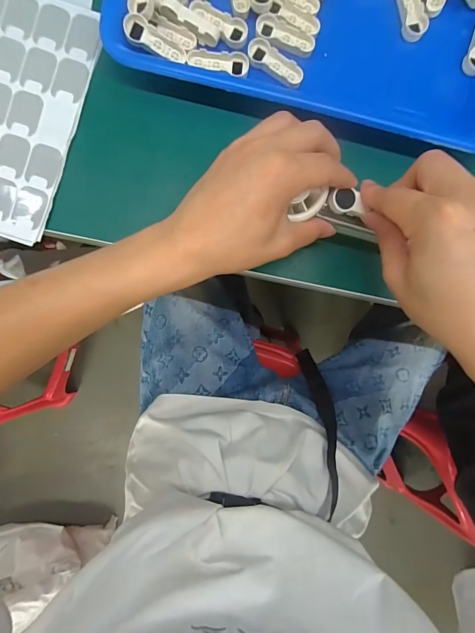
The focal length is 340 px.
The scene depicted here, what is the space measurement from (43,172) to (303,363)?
1.436 feet

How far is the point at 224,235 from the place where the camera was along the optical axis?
20.5 centimetres

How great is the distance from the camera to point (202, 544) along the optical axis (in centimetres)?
31.4

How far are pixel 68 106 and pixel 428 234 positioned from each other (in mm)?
293

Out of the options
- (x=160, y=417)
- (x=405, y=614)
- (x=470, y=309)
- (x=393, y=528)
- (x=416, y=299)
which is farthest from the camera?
(x=393, y=528)

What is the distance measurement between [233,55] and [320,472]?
1.462ft

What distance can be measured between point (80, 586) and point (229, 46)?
0.412 m

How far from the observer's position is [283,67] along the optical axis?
284 mm

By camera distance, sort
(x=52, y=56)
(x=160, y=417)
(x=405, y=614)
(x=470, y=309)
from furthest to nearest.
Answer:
(x=160, y=417), (x=52, y=56), (x=405, y=614), (x=470, y=309)

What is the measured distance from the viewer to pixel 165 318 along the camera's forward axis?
0.482m

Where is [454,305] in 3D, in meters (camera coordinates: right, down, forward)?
(0.118, -0.006, 0.184)

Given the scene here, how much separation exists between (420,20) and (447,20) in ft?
0.105

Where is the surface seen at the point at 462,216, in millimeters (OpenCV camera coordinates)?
(115, -51, 173)

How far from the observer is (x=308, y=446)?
43.2cm

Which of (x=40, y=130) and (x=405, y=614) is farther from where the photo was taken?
(x=40, y=130)

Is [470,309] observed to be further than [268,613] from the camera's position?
No

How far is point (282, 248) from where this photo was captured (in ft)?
0.739

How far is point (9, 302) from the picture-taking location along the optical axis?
198mm

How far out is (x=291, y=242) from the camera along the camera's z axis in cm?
23.0

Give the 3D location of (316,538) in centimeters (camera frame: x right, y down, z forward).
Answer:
(7.2, 20.4, 31.1)

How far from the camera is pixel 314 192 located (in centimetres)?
24.1

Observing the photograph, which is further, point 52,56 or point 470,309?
point 52,56

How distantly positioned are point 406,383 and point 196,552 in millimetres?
361
